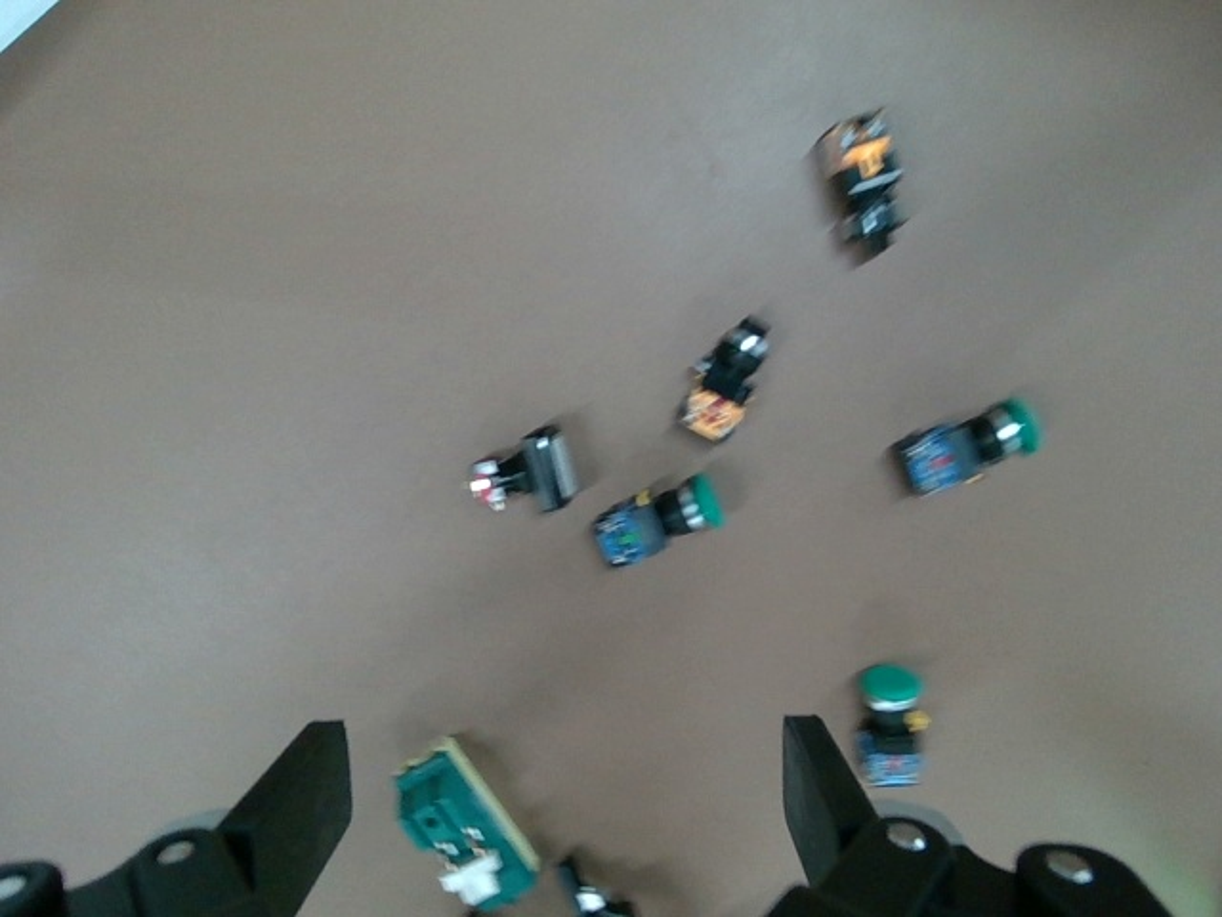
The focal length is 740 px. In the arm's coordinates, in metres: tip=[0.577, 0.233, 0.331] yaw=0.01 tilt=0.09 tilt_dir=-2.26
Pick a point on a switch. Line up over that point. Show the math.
Switch: at (459, 826)
Where the gripper would land: (622, 460)
Gap right in the image ≈ -0.111 m
Gap up in the image ≈ -0.242 m
Image right, in the arm's axes = (cos(yaw), sin(yaw)) = (cos(0.01), sin(0.01)) = (1.000, 0.010)
Image up, in the arm's axes = (-sin(yaw), cos(yaw)) = (-0.010, 1.000)
Move = gap right · image right + gap up · image up = -0.111 · (1.000, 0.010) + (-0.242) · (-0.010, 1.000) = (-0.109, -0.243) m
Target = tip + move = (0.577, 0.233) + (-0.109, -0.243) = (0.468, -0.010) m
Length of the move = √((-0.109)² + (-0.243)²) = 0.266 m
Lined up to begin with (within 0.02 m)? 0.266 ≥ 0.02, so no
